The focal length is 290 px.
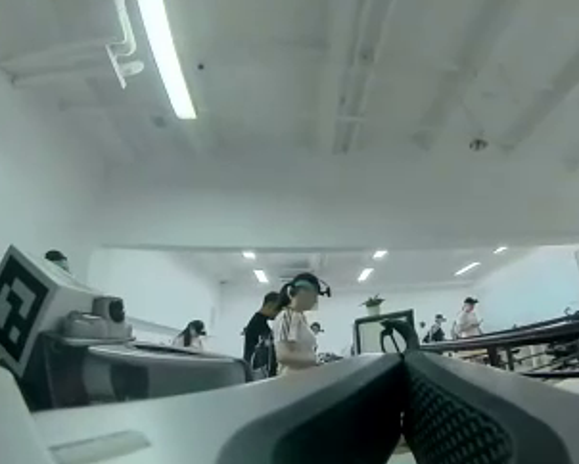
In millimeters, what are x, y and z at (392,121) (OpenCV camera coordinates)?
(1187, -1371, 3269)

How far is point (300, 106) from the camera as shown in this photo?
10.181ft

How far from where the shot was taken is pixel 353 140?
11.339ft

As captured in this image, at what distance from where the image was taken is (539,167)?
11.008ft

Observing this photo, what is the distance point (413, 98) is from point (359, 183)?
1223 mm

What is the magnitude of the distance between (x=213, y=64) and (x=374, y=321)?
2.664 metres

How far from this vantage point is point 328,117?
10.157 ft

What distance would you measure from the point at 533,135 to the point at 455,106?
1570mm

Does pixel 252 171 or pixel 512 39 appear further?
pixel 252 171

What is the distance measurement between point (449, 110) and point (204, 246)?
3.222 meters

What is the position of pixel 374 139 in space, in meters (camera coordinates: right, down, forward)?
(1.053, -1.223, 3.571)

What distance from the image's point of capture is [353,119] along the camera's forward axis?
2.997 m

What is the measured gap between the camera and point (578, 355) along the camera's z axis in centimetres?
243.8

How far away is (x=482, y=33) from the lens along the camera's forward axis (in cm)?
197.2

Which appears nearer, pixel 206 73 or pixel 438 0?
pixel 438 0

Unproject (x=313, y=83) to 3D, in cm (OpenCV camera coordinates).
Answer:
(16.7, -149.3, 279.2)

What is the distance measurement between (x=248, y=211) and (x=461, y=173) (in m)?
2.856

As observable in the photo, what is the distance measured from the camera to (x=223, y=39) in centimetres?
242.6

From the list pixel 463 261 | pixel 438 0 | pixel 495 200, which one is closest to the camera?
pixel 438 0

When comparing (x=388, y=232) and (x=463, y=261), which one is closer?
(x=388, y=232)

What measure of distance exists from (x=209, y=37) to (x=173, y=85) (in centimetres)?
66.6

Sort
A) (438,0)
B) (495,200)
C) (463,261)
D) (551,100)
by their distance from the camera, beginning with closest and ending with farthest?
(438,0) → (551,100) → (495,200) → (463,261)

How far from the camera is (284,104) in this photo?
310.9cm
